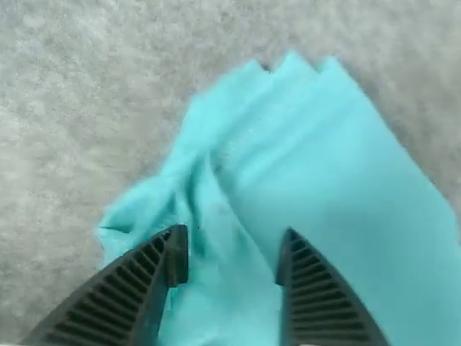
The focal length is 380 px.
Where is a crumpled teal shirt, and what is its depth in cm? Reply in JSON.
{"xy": [332, 166], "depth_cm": 16.0}
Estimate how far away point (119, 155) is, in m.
0.18
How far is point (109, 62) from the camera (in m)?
0.18
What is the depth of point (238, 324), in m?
0.15
